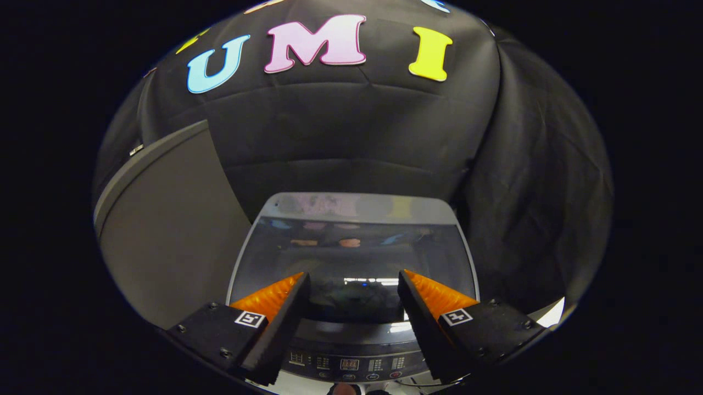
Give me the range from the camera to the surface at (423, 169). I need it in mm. 702 millimeters.
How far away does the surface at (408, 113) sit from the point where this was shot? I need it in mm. 537 millimeters.
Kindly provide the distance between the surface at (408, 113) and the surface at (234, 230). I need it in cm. 64.9 centimeters.
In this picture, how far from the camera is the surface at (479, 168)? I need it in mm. 632 millimeters.
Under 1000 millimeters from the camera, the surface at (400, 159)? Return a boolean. True
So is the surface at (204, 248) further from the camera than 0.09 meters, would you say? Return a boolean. True
